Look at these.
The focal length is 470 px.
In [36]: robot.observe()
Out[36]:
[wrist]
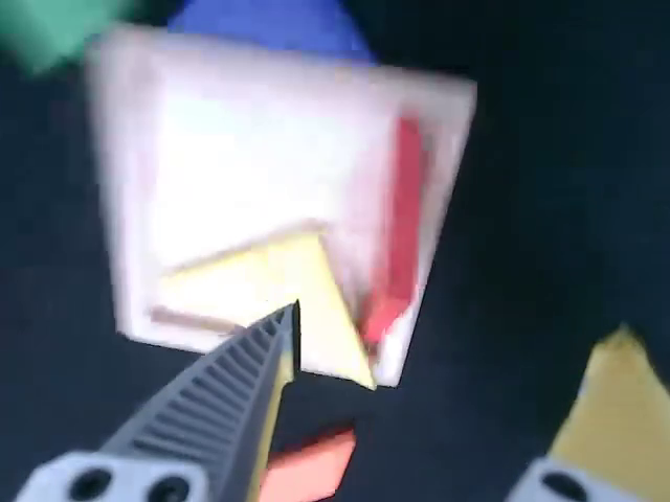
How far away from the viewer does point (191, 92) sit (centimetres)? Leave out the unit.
16.9

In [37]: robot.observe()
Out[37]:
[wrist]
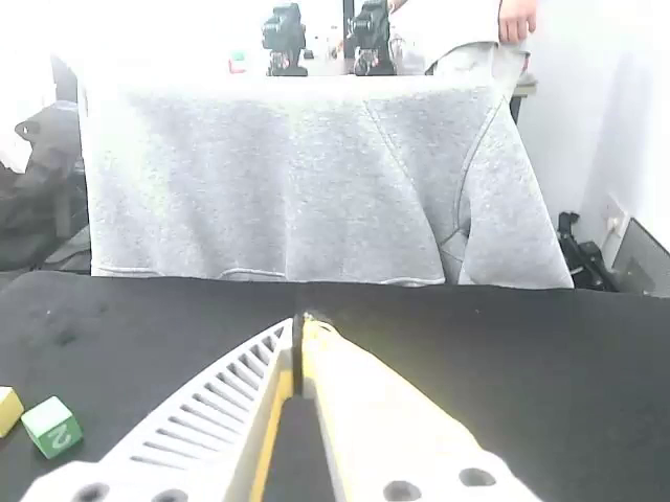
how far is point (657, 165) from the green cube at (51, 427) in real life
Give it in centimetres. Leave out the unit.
146.6

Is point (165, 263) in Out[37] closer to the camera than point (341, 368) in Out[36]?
no

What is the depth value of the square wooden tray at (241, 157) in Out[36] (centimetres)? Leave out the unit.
17.8

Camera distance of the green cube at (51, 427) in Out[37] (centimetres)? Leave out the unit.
34.2

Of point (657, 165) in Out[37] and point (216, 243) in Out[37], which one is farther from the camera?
point (657, 165) in Out[37]

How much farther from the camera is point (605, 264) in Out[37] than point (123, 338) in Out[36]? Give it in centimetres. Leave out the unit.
130.1

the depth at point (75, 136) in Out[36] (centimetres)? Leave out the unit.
17.8

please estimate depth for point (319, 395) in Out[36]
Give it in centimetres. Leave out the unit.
22.6

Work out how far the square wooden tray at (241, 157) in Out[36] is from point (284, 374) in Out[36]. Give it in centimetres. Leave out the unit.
9.4

